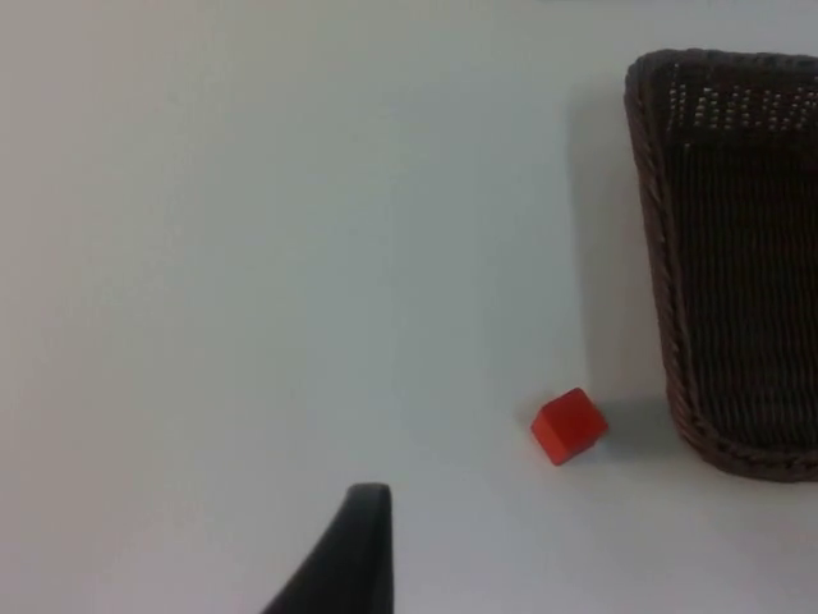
would the small red block be more than 2.4 cm across
Answer yes or no.
Answer: yes
If I'm looking through this camera, how far away is the small red block, in cm?
Answer: 43.2 cm
